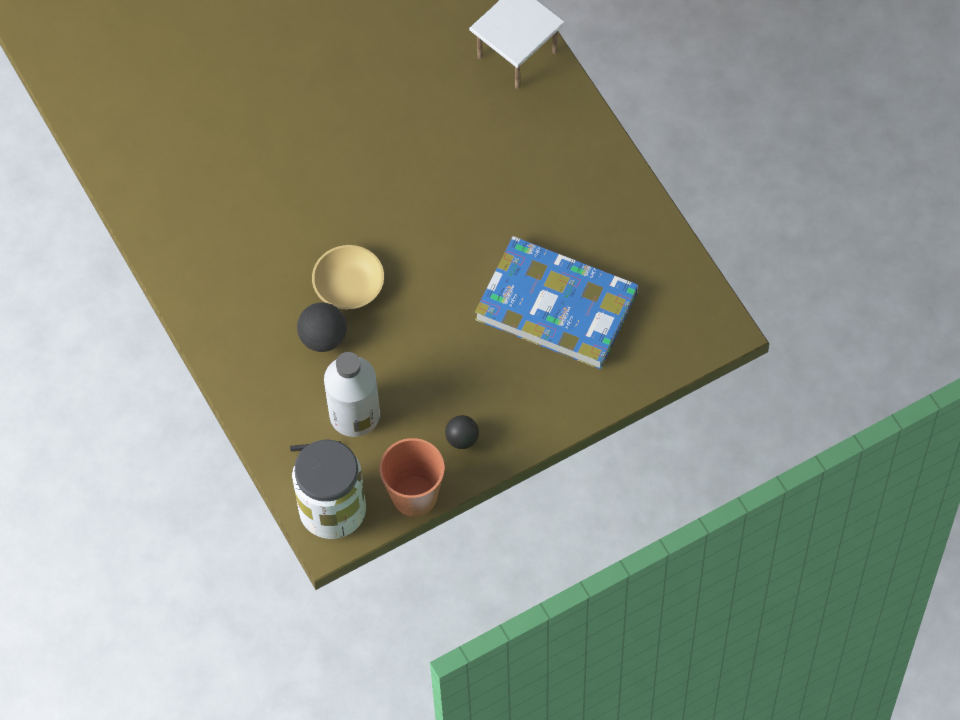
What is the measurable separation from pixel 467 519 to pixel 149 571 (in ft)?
1.62

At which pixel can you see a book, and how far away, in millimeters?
[556,302], 3866 millimeters

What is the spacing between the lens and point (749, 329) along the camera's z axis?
152.35 inches

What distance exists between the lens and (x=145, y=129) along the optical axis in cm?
401.5

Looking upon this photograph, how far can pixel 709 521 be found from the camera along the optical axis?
313.7 cm

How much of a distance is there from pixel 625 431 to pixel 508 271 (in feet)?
2.83

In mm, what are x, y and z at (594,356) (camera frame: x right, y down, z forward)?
(146, -4, 3832)

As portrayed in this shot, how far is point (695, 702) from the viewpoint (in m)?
3.63

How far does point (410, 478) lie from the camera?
3784mm

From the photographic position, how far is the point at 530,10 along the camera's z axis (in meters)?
4.00

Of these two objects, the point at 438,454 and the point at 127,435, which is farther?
the point at 127,435

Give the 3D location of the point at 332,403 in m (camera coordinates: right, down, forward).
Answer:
(-0.183, 0.054, 3.746)

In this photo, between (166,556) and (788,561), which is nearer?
(788,561)

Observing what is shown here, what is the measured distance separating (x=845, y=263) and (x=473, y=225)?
1.06 m

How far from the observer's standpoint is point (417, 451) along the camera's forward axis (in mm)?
3735

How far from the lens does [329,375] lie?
3.73 meters

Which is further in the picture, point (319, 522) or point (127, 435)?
point (127, 435)

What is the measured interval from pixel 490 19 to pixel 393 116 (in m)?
0.18

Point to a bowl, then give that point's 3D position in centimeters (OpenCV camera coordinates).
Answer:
(348, 277), at (-17.0, -10.7, 390.9)
